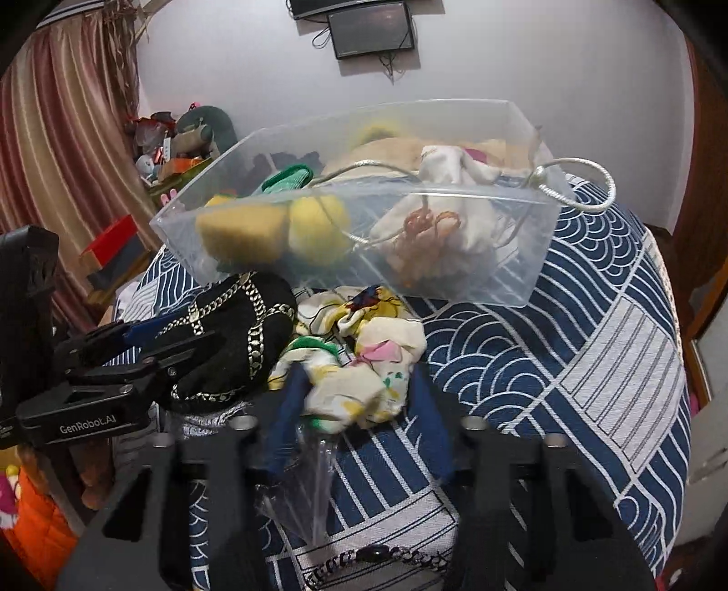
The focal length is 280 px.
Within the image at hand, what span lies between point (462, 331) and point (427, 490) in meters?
0.08

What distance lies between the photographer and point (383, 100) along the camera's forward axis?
3.933 ft

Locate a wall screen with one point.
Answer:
[371,30]

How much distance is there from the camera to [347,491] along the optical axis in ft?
0.34

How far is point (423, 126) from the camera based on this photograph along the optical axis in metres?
0.21

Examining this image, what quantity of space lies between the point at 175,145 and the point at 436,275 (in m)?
1.98

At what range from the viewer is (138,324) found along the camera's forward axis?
0.538 ft

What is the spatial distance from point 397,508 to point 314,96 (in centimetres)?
169.6

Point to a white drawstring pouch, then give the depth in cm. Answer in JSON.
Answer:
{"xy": [446, 213], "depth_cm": 10.3}

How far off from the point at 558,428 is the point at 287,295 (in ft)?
0.51

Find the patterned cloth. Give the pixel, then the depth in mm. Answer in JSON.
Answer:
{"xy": [591, 355], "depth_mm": 105}

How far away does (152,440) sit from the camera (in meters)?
0.06

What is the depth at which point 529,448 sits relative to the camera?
64 mm

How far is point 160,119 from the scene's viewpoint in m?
1.23

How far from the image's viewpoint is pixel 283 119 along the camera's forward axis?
1.36 m

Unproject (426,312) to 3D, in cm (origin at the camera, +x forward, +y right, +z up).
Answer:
(15.0, 3.8, -0.6)

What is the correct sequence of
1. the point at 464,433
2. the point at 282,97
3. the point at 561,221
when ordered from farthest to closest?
the point at 282,97 → the point at 561,221 → the point at 464,433

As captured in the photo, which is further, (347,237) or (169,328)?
(169,328)

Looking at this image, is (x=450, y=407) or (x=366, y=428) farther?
(x=366, y=428)

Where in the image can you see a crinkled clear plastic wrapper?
[309,490]

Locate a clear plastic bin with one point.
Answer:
[514,272]

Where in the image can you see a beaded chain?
[377,557]

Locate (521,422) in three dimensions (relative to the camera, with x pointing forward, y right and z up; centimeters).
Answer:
(10.4, 7.5, -5.5)
